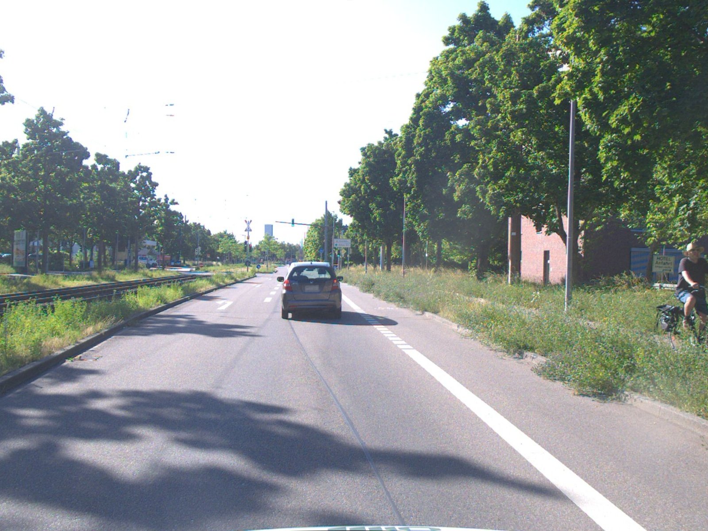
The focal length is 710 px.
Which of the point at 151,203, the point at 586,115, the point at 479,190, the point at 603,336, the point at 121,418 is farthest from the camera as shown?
the point at 151,203

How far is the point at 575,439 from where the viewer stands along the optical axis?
644 centimetres

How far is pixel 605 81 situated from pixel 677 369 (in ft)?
21.0

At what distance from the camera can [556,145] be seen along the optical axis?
2413cm

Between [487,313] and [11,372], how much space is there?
383 inches

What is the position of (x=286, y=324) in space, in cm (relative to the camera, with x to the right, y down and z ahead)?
(-170, 141, 1787)

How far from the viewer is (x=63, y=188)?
40.2m

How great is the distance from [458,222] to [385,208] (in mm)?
20211

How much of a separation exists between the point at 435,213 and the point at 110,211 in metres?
27.0

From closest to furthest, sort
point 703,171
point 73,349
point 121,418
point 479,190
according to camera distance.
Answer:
point 121,418
point 73,349
point 703,171
point 479,190

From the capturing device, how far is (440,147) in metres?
33.9

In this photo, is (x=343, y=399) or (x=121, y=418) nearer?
(x=121, y=418)

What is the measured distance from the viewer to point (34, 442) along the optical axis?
6.08 m

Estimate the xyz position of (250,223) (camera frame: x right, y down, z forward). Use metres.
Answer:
(-11.09, -4.32, 76.37)

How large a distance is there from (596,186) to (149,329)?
14.9 meters

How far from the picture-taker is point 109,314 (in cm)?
1686

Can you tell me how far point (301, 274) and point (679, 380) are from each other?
13896mm

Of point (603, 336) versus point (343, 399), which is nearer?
point (343, 399)

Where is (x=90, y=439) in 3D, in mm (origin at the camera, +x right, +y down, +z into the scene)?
(-2279, 1434, 6170)

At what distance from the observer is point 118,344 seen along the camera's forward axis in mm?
12995

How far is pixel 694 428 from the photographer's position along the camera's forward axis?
22.3ft

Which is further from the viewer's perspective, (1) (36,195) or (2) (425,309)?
(1) (36,195)

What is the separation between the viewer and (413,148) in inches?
1412
